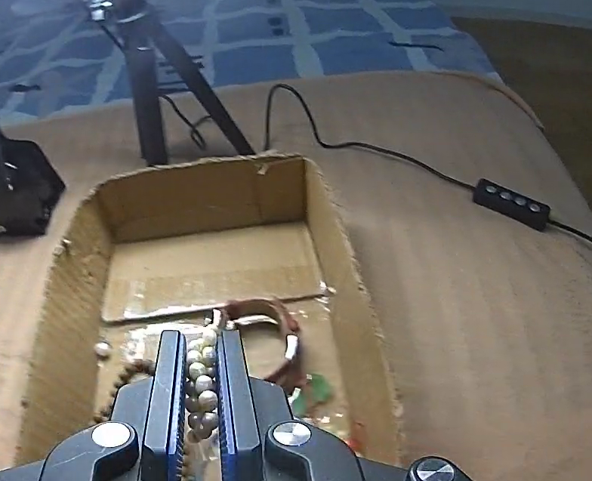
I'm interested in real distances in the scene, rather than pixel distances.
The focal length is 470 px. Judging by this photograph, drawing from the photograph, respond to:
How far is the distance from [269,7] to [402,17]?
23.7 cm

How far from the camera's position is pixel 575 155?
96.7cm

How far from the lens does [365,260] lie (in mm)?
335

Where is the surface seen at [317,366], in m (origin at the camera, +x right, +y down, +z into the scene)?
(0.015, 0.076, 0.275)

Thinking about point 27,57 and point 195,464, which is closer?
point 195,464

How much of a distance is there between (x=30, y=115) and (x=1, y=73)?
261 millimetres

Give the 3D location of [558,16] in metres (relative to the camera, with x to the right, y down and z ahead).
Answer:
(1.106, -0.857, 1.497)

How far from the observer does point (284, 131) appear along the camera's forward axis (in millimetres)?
452

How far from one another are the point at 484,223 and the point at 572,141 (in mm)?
881

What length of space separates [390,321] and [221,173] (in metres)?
0.157

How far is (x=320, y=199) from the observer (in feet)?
1.015

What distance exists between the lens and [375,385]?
0.723ft

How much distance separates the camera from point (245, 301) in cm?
28.5

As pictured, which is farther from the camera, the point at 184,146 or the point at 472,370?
the point at 184,146

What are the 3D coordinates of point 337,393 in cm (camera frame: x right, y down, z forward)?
(2.6, 8.8, 26.2)

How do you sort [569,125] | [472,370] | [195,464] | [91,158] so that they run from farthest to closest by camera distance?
[569,125], [91,158], [472,370], [195,464]

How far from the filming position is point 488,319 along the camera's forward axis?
11.61 inches

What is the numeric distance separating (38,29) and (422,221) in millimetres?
905

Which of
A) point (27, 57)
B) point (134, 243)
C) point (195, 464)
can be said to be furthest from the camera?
point (27, 57)

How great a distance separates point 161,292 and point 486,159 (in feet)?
1.033

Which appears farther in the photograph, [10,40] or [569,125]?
[569,125]

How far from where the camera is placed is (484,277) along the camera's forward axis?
31.9 centimetres

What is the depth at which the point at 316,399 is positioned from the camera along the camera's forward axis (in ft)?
0.846
